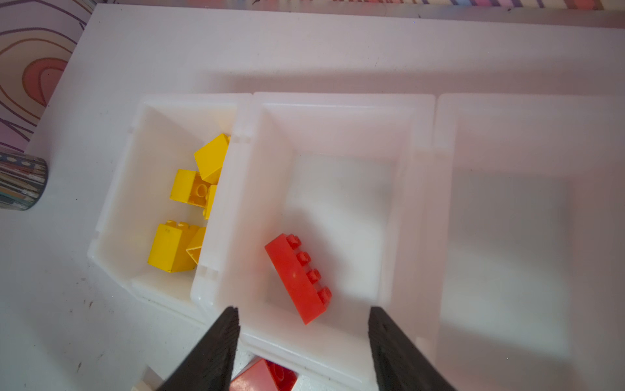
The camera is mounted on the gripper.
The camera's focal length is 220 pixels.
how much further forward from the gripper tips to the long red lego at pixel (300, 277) It's 2.5 inches.
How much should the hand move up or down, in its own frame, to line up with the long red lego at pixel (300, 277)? Go 1.7 inches down.
